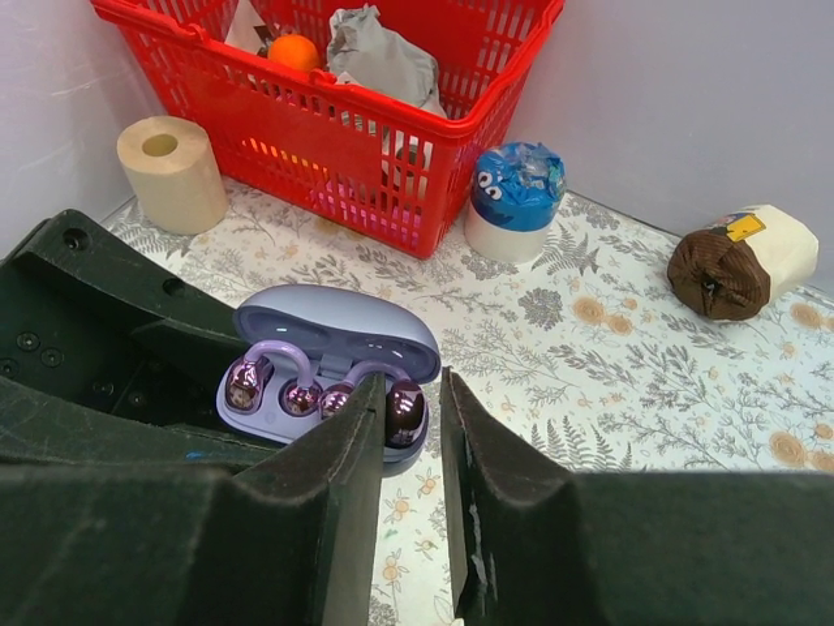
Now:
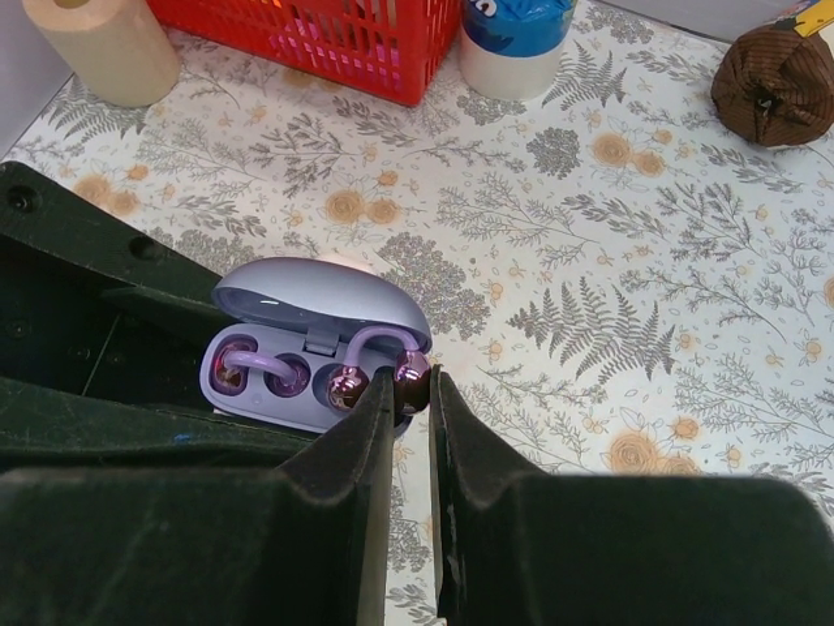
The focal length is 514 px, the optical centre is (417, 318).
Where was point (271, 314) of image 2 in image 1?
moved
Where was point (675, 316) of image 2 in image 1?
[646, 457]
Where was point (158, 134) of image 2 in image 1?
[200, 259]
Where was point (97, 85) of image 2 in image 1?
[155, 214]
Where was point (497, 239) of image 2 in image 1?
[491, 377]
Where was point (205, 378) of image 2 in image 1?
moved
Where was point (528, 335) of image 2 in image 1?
hidden
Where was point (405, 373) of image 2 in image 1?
moved
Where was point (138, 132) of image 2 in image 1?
[183, 255]
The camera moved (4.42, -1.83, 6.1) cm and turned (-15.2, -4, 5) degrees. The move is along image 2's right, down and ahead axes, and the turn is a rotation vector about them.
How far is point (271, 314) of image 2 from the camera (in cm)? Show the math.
Match in image 1: it moved, so can't triangulate
Depth: about 14.3 cm
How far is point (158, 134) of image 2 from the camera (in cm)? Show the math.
Match in image 1: (200, 259)
Lens distortion: small
With the camera's turn undone = (200, 259) rotated by (15.2, 4, -5) degrees = (219, 136)
Disparity in x = 219 - 158 = 61 px
Pixels from centre = 219 - 417 = -198 px
Depth = (focal length * move right - pixels from centre * move ahead) / disparity = (514 * 4.42 - (-198) * 6.1) / 61 = (2271.88 - (-1207.8)) / 61 = 3479.68 / 61 = 57.0 cm
